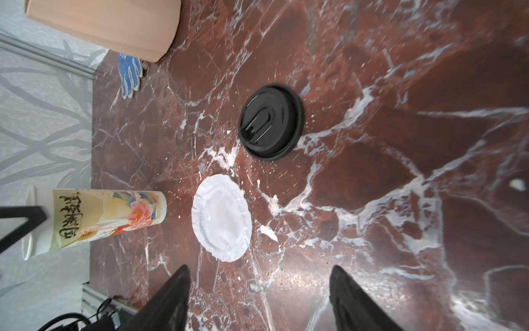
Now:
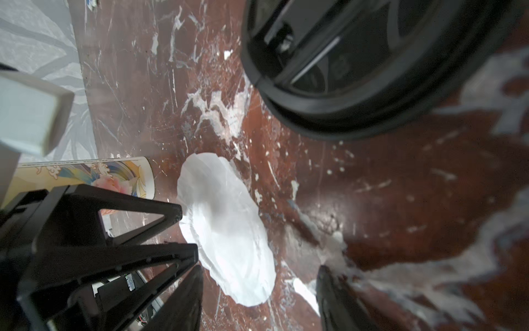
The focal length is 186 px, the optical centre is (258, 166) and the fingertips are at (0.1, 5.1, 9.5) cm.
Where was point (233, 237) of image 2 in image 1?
[229, 218]
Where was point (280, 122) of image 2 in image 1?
[252, 156]
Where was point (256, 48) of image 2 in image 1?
[243, 131]
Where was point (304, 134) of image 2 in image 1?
[260, 159]
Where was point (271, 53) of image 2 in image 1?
[248, 133]
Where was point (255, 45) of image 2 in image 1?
[242, 131]
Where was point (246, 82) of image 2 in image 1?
[237, 143]
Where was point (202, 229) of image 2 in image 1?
[208, 224]
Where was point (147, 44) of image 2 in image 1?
[177, 123]
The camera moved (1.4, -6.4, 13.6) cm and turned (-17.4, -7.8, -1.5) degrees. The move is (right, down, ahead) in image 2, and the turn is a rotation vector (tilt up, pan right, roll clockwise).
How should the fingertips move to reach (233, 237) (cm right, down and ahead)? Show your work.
In image 1: (229, 218)
Lens distortion: small
With the camera's turn undone = (229, 218) rotated by (17.4, 7.8, 1.5) degrees = (255, 159)
Shift in y = 159 - 237 = -78 px
Pixels from centre = 159 - 166 = -7 px
Depth = (focal length * move down - pixels from centre * move ahead) / shift = (186 * (-6.4) - (-7) * 13.6) / (-78) = (-1190.4 - (-95.2)) / (-78) = -1095.2 / (-78) = 14.0 cm
Right of the camera ≈ -1.9 cm
Down from the camera ≈ 5.0 cm
From the fingertips = (right, down, depth) - fingertips = (-1.9, 5.0, 14.0) - (0.1, 5.1, 9.5) = (-2.0, -0.1, 4.5) cm
Between the fingers? no
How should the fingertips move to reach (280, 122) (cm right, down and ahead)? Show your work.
In image 1: (252, 156)
Lens distortion: small
With the camera's turn undone = (252, 156) rotated by (17.4, 7.8, 1.5) degrees = (279, 96)
Shift in y = 96 - 122 = -26 px
Pixels from centre = 96 - 166 = -70 px
Depth = (focal length * move down - pixels from centre * move ahead) / shift = (186 * (-6.4) - (-70) * 13.6) / (-26) = (-1190.4 - (-952)) / (-26) = -238.4 / (-26) = 9.2 cm
Right of the camera ≈ 1.1 cm
Down from the camera ≈ -2.0 cm
From the fingertips = (right, down, depth) - fingertips = (1.1, -2.0, 9.2) - (0.1, 5.1, 9.5) = (1.0, -7.1, -0.3) cm
Between the fingers? no
